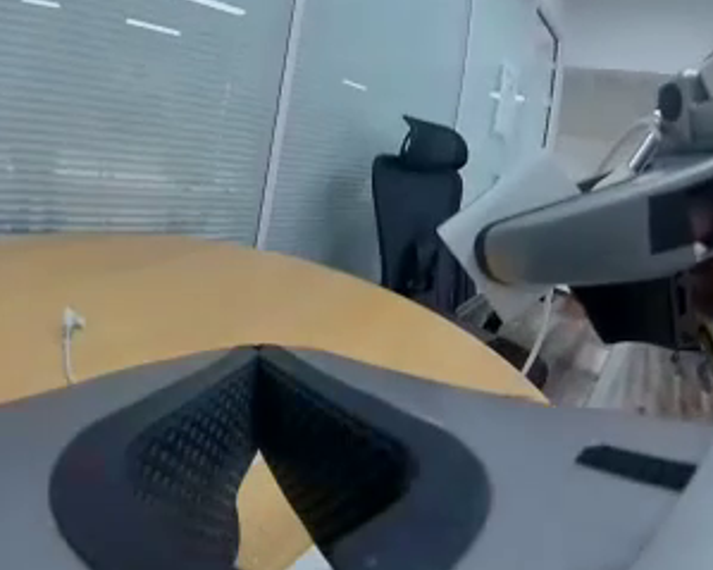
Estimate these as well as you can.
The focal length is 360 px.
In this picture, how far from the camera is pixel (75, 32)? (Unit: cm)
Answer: I'd say 44.8 cm.
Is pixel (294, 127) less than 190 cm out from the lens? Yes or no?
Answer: yes
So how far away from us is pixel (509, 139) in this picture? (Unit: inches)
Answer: It's 91.4 in away.
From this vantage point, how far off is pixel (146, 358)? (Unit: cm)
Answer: 39.0 cm, roughly.
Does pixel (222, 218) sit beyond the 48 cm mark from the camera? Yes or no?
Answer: yes
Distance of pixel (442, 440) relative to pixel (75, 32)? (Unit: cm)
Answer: approx 85.6 cm
